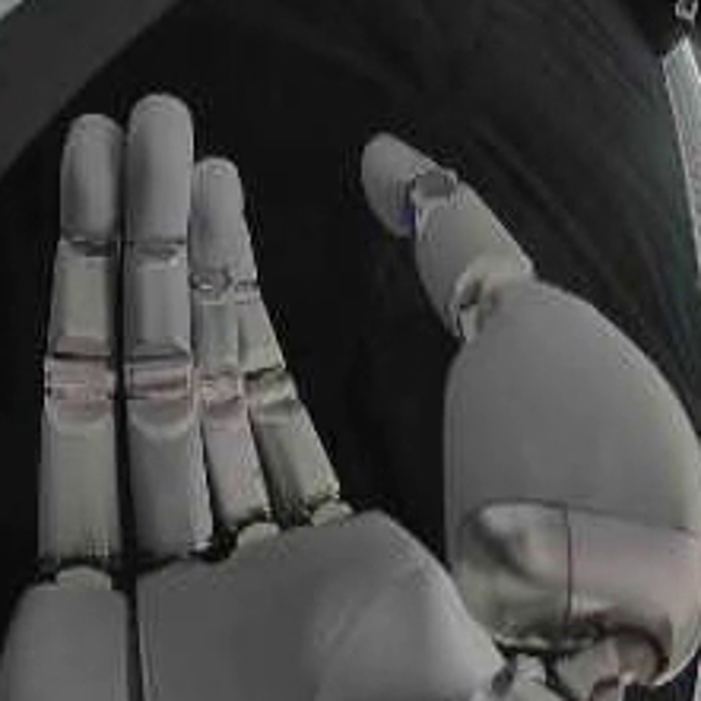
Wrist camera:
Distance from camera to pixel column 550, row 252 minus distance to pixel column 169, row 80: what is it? 0.422 meters more distance.
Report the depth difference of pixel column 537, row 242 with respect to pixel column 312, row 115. Pixel column 537, row 242 is farther by 0.271 meters.
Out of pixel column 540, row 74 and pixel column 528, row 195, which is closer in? Pixel column 528, row 195 is in front.
